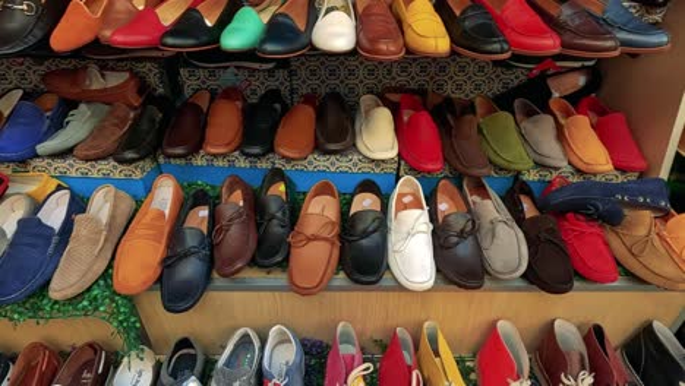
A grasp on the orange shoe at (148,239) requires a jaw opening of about 0.09 meters.
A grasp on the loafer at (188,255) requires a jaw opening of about 0.09 meters.
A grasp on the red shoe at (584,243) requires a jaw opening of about 0.09 meters.
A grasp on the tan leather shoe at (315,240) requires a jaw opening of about 0.10 meters.
